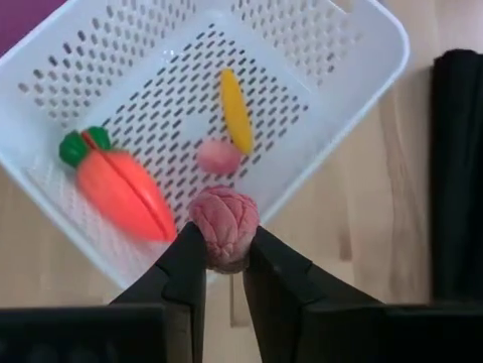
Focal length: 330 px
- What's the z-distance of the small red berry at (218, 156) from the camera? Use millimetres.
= 227
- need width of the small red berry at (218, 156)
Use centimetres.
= 2.9
